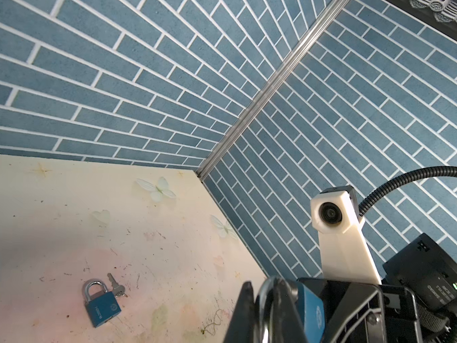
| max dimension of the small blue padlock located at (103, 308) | 7 cm. |
